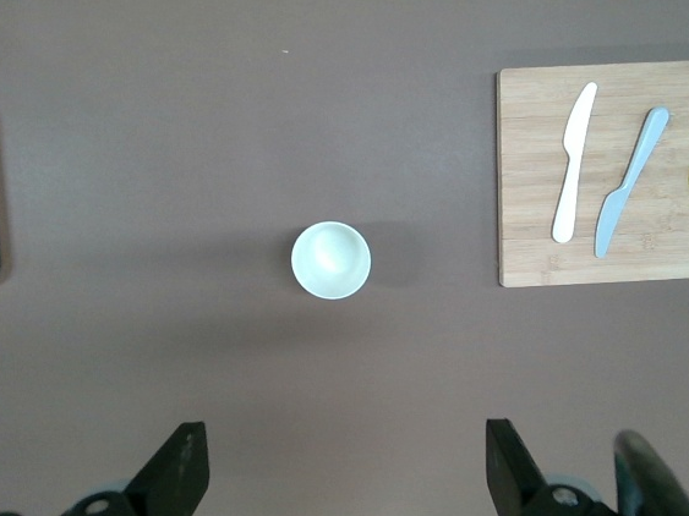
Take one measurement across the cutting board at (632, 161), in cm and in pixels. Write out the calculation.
Actual size ≈ 23.6 cm
Opposite edges: (629, 64), (636, 279)
Size in pixels = √((636 − 629)² + (279 − 64)²) = 215 px
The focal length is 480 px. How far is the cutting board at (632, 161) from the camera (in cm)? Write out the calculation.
Depth = focal length × actual size / size in pixels = 480 × 23.6 / 215 = 52.7 cm
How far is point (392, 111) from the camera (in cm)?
52.0
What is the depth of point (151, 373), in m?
0.55
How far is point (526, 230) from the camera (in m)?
0.53
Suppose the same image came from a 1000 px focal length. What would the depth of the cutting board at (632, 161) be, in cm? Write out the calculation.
Depth = focal length × actual size / size in pixels = 1000 × 23.6 / 215 = 109.8 cm
